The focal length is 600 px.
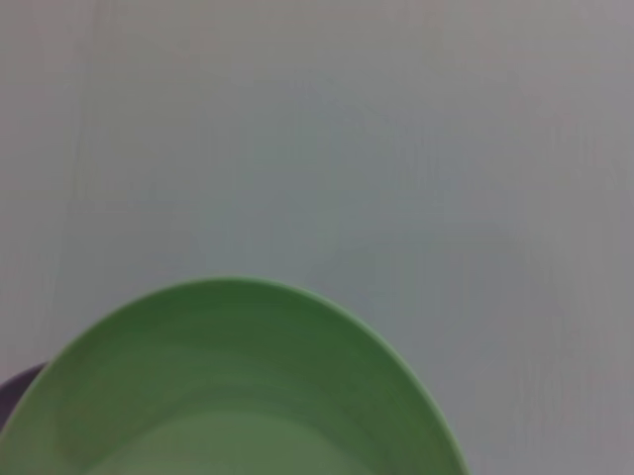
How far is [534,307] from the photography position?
0.527m

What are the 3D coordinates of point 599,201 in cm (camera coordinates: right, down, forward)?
(24.2, -3.3, 53.0)

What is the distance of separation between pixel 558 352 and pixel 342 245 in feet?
0.696

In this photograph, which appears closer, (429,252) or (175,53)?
(429,252)

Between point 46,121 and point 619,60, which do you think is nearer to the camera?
point 619,60

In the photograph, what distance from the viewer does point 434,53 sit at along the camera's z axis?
1.939ft

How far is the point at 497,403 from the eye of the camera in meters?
0.518

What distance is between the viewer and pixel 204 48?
65.4cm

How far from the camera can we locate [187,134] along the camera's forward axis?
2.097ft

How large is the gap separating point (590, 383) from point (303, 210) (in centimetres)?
29.8

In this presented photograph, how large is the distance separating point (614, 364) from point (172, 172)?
0.456m

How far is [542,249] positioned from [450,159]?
11.7cm

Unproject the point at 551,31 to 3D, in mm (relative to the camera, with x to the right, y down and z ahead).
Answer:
(213, -195, 567)

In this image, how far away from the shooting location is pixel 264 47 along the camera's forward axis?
2.092 ft

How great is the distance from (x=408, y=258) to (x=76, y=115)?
1.323 feet

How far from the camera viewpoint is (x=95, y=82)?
0.676 metres

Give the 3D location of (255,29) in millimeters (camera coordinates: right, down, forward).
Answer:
(-73, -224, 644)

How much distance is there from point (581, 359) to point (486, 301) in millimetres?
90

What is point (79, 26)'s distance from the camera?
69.4cm

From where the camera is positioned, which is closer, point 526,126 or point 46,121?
point 526,126

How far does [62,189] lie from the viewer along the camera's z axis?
0.658m
